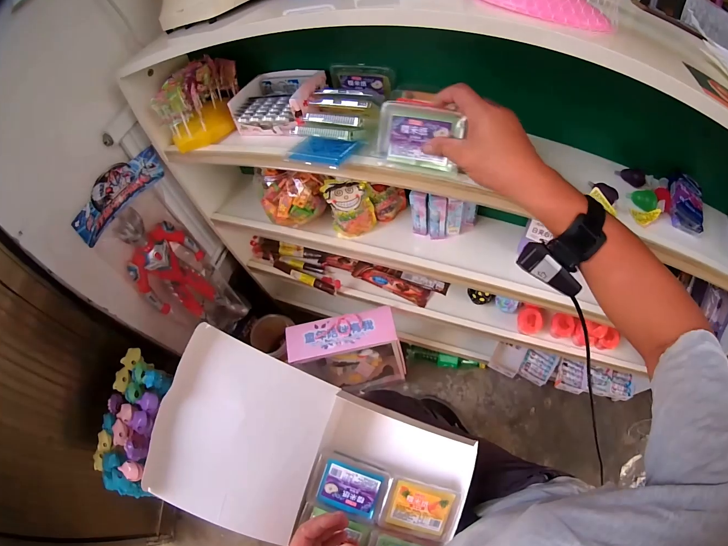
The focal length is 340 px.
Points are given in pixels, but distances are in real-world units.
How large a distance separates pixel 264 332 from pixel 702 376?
3.247 ft

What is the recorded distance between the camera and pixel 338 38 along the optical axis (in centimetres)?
54.5

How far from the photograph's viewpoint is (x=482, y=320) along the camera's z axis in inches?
29.32

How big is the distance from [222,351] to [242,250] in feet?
1.833

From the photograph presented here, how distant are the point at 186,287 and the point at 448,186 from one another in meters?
0.700

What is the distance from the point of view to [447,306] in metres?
0.768

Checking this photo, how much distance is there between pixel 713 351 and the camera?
6.72 inches

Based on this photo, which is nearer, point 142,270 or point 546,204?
point 546,204

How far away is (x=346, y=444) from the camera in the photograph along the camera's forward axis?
48.2 cm

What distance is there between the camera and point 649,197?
1.030 ft

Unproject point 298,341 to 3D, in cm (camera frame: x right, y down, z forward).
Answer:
(-15.0, 15.0, 74.4)

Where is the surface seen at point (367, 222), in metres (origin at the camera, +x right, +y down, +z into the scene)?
(0.005, -0.093, 0.620)

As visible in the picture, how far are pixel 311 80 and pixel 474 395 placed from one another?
93.6 cm

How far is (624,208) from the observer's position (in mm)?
326

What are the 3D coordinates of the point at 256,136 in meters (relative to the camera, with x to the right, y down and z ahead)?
(-0.183, -0.224, 0.505)

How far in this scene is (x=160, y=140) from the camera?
52.2 cm

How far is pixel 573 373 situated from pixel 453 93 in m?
0.854

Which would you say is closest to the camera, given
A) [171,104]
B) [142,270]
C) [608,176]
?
[608,176]

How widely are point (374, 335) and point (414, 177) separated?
417mm

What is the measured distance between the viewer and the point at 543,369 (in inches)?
32.44

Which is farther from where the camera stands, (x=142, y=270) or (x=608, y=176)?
(x=142, y=270)

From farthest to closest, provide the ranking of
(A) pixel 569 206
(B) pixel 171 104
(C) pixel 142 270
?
(C) pixel 142 270 > (B) pixel 171 104 > (A) pixel 569 206
